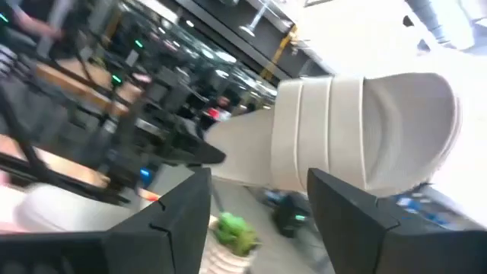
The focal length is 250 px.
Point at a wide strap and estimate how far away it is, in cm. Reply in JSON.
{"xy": [345, 129], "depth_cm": 21.4}
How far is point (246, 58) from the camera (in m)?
4.64
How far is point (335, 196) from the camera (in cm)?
8.4
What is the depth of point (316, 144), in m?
0.22
